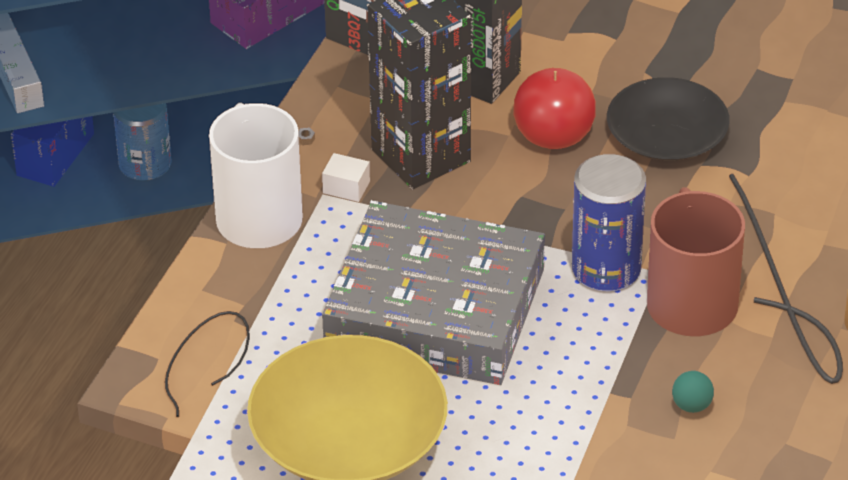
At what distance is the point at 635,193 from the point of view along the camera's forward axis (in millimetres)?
2908

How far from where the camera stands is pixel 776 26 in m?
3.26

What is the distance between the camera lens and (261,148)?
3053mm

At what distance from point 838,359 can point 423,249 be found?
1.303 ft

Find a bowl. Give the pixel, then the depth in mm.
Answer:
(668, 118), 3155 mm

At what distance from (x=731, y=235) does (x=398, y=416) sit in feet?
1.17

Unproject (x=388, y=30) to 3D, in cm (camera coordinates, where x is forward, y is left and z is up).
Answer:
(298.6, 3.3, 19.7)

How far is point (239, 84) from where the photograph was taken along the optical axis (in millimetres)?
4280

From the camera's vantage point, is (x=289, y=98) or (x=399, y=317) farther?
(x=289, y=98)

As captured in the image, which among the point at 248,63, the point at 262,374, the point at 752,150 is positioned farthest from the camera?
the point at 248,63

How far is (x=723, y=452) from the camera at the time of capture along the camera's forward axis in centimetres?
283.9

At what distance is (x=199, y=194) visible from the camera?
441.8cm

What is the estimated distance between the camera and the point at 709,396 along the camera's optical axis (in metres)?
2.85

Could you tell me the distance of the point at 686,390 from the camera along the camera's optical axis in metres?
2.85

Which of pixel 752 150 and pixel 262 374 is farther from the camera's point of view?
pixel 752 150

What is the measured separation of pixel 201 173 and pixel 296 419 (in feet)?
5.31

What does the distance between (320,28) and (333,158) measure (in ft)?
4.25

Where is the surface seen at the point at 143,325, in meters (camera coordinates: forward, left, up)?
(2.961, 0.262, -0.080)
